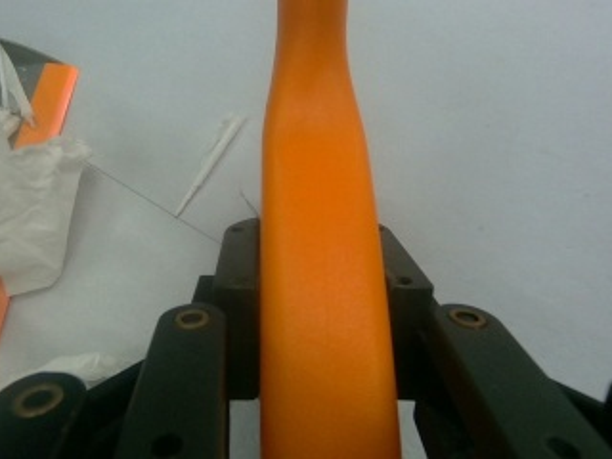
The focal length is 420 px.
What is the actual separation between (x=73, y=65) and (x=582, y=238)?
0.256 metres

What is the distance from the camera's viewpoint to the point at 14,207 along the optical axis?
0.510ft

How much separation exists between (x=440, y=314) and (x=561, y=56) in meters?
0.200

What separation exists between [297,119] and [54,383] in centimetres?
6.7

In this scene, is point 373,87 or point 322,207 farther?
point 373,87

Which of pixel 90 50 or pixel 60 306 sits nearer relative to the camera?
pixel 60 306

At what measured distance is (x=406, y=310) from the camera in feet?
0.265

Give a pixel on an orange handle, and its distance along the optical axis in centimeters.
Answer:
[324,238], 8.0 centimeters

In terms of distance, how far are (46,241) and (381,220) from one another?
137 millimetres

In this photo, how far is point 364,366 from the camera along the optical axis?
0.230 ft

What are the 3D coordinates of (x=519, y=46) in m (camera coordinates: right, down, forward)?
(0.107, -0.092, 0.219)

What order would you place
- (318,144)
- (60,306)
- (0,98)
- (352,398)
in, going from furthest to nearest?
(0,98), (60,306), (318,144), (352,398)

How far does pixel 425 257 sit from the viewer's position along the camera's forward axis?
0.545ft

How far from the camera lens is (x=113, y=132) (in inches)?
7.69

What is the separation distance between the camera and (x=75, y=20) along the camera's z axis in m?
0.234

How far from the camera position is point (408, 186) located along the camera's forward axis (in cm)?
18.1

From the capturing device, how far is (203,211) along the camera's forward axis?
17.6cm

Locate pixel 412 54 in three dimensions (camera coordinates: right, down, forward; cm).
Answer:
(5.4, -9.0, 21.8)
